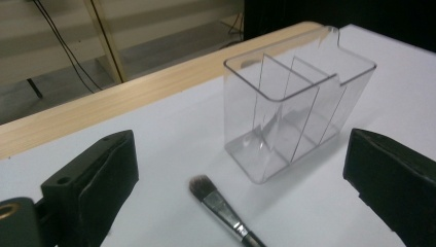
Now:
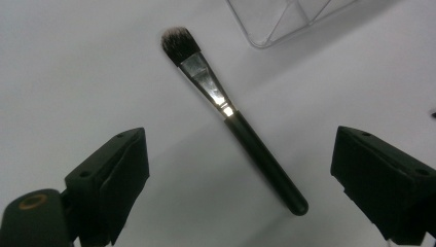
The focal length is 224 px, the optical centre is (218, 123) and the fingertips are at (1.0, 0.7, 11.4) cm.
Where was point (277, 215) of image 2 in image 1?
out of view
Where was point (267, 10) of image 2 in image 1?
[259, 158]
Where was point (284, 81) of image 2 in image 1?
[282, 205]
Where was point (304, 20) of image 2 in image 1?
[285, 161]
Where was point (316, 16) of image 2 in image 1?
[292, 159]
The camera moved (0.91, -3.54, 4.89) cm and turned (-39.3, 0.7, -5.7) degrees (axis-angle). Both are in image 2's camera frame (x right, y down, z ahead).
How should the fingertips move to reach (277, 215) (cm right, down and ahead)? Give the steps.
In image 1: out of view, so can't triangulate
Estimated depth ≈ 14.0 cm
Right of the camera = (x − centre x) × depth ÷ focal length = (277 − 218) × 14.0 ÷ 224 = 3.7 cm
Down from the camera = (y − centre y) × depth ÷ focal length = (215 − 123) × 14.0 ÷ 224 = 5.8 cm
Offset = (right, down, depth) − fingertips = (3.7, 5.8, 14.0) − (1.0, 0.7, 11.4) = (2.7, 5.1, 2.6) cm
Between the fingers? no
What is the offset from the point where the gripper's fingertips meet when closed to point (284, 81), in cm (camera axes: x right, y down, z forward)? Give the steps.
In image 1: (282, 205)
Lens distortion: small
Corrected for the turn = (282, 205) rotated by (39.3, -0.7, 5.7) degrees = (278, 51)
Parallax in y = 51 − 81 = -30 px
Pixels from centre = 51 − 123 = -72 px
Depth = (focal length × move down − pixels from centre × move ahead) ÷ parallax = (224 × (-3.54) − (-72) × 4.89) ÷ (-30) = (-792.96 − (-352.08)) ÷ (-30) = -440.88 ÷ (-30) = 14.7 cm
Right of the camera = (x − centre x) × depth ÷ focal length = (284 − 218) × 14.7 ÷ 224 = 4.3 cm
Down from the camera = (y − centre y) × depth ÷ focal length = (81 − 123) × 14.7 ÷ 224 = -2.8 cm
Offset = (right, down, depth) − fingertips = (4.3, -2.8, 14.7) − (1.0, 0.7, 11.4) = (3.3, -3.5, 3.3) cm
Between the fingers? no
